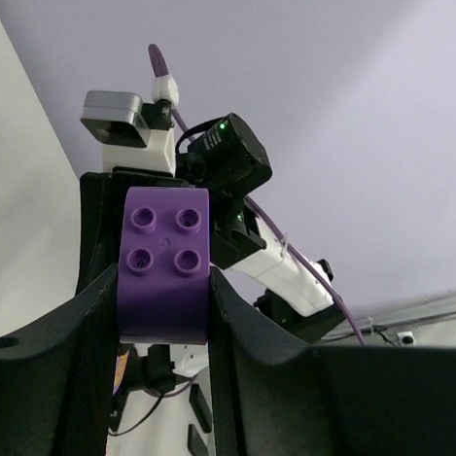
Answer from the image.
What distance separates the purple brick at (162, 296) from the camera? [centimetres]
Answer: Approx. 12.4 cm.
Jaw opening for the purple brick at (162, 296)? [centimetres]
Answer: Approx. 3.0 cm.
